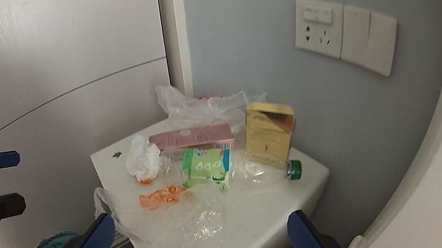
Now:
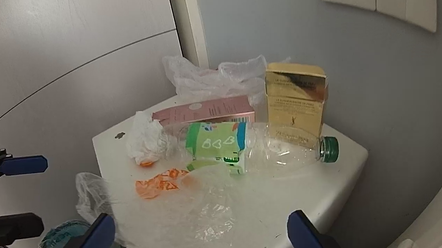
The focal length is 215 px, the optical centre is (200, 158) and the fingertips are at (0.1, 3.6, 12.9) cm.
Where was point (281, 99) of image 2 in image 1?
[257, 130]
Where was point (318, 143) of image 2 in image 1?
[285, 166]
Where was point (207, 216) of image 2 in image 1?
[204, 220]
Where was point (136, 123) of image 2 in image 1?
[134, 145]
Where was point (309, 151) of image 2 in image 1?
[278, 172]
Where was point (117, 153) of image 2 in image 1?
[118, 170]
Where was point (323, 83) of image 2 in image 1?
[291, 118]
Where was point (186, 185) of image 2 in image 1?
[186, 198]
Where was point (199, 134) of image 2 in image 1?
[193, 159]
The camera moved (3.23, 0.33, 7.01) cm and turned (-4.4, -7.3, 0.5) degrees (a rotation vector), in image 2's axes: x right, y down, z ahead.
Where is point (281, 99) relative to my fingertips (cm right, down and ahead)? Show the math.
In image 1: (257, 130)
Lens distortion: too large to triangulate
Depth ≈ 25.3 cm
Right of the camera ≈ 10.4 cm
Down from the camera ≈ -7.7 cm
From the fingertips = (right, down, depth) - fingertips = (10.4, -7.7, 25.3) - (0.1, 3.6, 12.9) = (10.3, -11.3, 12.4) cm
Between the fingers? no
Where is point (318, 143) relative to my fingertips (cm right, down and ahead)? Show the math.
In image 1: (285, 166)
Lens distortion: too large to triangulate
Depth ≈ 24.0 cm
Right of the camera ≈ 14.9 cm
Down from the camera ≈ -1.9 cm
From the fingertips = (right, down, depth) - fingertips = (14.9, -1.9, 24.0) - (0.1, 3.6, 12.9) = (14.8, -5.5, 11.1) cm
Between the fingers? no
